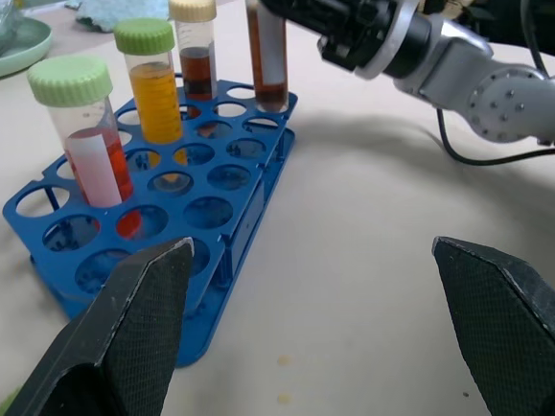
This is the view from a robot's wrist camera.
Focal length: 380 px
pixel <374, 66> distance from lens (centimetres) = 26.9
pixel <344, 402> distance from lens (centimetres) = 17.5
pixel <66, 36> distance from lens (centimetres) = 55.0
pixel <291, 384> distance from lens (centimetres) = 18.1
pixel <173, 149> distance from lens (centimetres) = 25.7
